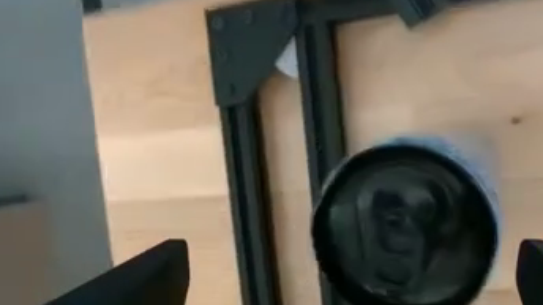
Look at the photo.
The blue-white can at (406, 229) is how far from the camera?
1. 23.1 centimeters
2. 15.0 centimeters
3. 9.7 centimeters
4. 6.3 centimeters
2. 15.0 centimeters
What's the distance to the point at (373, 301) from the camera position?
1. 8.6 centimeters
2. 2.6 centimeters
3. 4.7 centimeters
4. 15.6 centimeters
4. 15.6 centimeters
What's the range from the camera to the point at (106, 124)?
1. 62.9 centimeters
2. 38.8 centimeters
2. 38.8 centimeters
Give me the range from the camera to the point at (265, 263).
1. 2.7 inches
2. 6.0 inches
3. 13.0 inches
3. 13.0 inches
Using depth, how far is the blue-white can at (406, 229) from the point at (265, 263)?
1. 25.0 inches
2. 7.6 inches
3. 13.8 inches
2. 7.6 inches
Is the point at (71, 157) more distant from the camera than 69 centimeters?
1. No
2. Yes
2. Yes
